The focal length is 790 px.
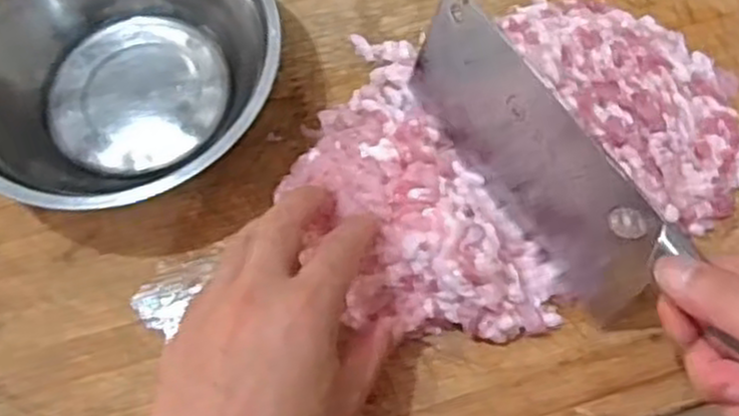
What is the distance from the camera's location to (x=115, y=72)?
1.651ft

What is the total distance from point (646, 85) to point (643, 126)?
3.0 cm

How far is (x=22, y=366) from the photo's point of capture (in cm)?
44.2

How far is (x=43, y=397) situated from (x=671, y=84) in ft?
1.29

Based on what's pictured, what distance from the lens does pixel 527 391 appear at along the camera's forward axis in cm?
41.0

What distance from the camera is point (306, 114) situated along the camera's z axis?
1.583ft

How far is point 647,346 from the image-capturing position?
416 millimetres

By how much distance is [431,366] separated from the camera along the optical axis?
16.49 inches

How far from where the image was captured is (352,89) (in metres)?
0.48

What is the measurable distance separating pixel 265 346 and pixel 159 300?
5.47 inches

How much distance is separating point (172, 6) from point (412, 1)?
14.8 centimetres

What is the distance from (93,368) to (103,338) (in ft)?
0.05

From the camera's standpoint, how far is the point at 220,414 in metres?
0.32

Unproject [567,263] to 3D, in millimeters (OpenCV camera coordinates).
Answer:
(109, 30, 425)

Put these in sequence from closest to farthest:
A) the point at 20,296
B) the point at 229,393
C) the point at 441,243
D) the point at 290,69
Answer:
the point at 229,393
the point at 441,243
the point at 20,296
the point at 290,69

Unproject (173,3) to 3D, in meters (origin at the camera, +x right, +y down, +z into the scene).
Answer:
(-0.118, -0.125, 0.494)

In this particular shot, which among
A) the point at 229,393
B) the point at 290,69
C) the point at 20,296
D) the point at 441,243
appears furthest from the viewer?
the point at 290,69

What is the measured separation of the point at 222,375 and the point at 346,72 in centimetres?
22.3

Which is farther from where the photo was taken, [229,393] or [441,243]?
[441,243]

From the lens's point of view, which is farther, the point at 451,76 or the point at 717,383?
the point at 451,76

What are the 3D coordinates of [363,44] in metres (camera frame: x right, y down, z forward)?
(-0.003, -0.102, 0.491)

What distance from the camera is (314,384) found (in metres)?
0.34

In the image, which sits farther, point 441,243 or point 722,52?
point 722,52
